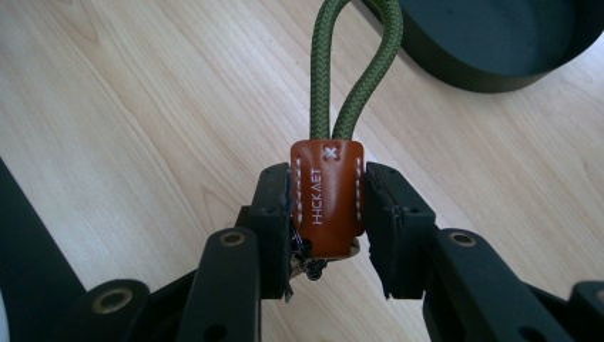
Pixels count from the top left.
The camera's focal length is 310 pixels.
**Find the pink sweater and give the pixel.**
Not in this picture.

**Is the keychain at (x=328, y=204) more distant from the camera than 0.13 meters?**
No.

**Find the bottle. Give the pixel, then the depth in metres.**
Bottle not visible.

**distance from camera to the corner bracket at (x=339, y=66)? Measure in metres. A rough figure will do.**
No corner bracket in this image.

